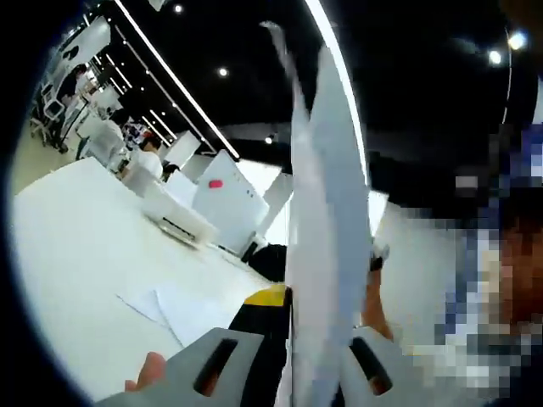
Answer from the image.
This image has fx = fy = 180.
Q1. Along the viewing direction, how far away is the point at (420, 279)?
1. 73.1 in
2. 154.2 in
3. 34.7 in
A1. 1

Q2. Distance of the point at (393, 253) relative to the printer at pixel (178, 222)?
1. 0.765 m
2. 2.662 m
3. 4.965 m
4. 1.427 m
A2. 2

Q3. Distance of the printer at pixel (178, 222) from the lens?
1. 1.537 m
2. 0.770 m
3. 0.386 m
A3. 2

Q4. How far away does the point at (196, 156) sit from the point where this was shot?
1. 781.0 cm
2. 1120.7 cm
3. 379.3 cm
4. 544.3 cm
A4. 4

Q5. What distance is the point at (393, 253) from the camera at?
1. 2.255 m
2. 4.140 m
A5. 1

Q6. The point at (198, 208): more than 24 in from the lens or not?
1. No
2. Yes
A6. 2

